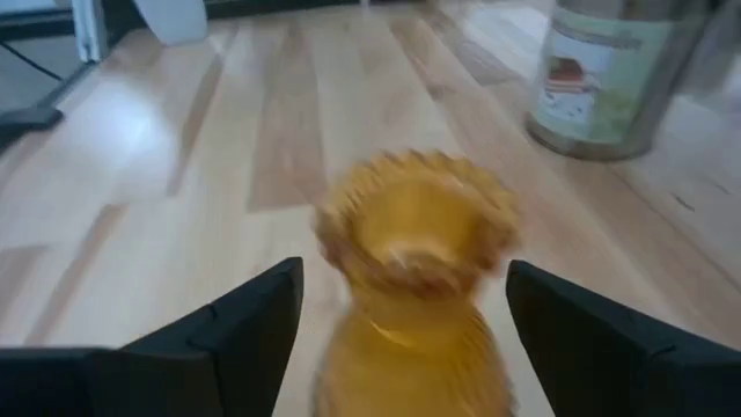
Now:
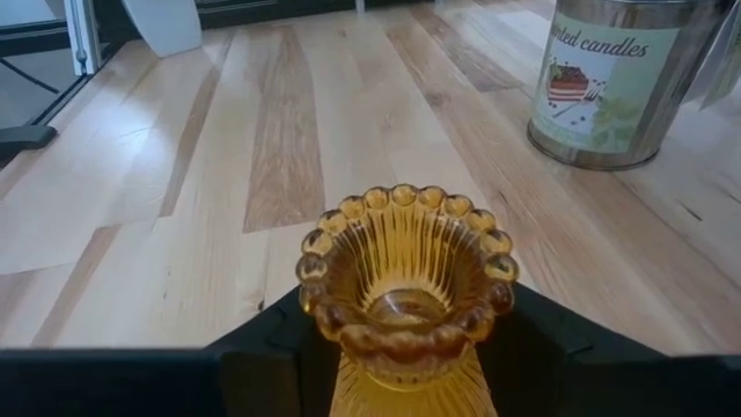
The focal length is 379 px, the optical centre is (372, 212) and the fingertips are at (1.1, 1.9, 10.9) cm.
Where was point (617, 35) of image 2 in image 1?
[614, 27]
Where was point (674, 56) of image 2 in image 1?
[667, 49]
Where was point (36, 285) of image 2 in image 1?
[44, 258]
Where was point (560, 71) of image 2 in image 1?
[558, 62]
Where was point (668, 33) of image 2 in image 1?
[662, 26]
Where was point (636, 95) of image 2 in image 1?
[630, 87]
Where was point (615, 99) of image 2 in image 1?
[610, 90]
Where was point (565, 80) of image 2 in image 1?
[562, 72]
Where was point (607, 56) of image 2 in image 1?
[603, 48]
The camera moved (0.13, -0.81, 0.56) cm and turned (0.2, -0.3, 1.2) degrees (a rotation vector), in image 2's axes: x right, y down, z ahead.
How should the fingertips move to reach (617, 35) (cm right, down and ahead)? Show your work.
Match in image 1: (614, 27)
Lens distortion: small
With the camera's turn undone = (614, 27) rotated by (-0.2, 0.3, -1.2) degrees = (612, 23)
Disparity in y = 23 - 35 = -12 px
Pixels from centre = 23 - 212 = -189 px
Depth = (focal length * move down - pixels from centre * move ahead) / disparity = (379 * (-0.81) - (-189) * 0.56) / (-12) = (-306.99 - (-105.84)) / (-12) = -201.15 / (-12) = 16.8 cm
Right of the camera ≈ 11.0 cm
Down from the camera ≈ -8.0 cm
Offset = (right, down, depth) - fingertips = (11.0, -8.0, 16.8) - (1.1, 1.9, 10.9) = (9.9, -9.9, 5.9) cm
Between the fingers? no
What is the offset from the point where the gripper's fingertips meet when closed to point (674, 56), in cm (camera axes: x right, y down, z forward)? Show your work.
Match in image 1: (667, 49)
Lens distortion: small
With the camera's turn undone = (667, 49) rotated by (-0.2, 0.3, -1.2) degrees = (666, 44)
Disparity in y = 44 - 56 = -12 px
Pixels from centre = 44 - 212 = -168 px
Depth = (focal length * move down - pixels from centre * move ahead) / disparity = (379 * (-0.81) - (-168) * 0.56) / (-12) = (-306.99 - (-94.08)) / (-12) = -212.91 / (-12) = 17.7 cm
Right of the camera ≈ 14.3 cm
Down from the camera ≈ -7.4 cm
Offset = (right, down, depth) - fingertips = (14.3, -7.4, 17.7) - (1.1, 1.9, 10.9) = (13.2, -9.3, 6.8) cm
Between the fingers? no
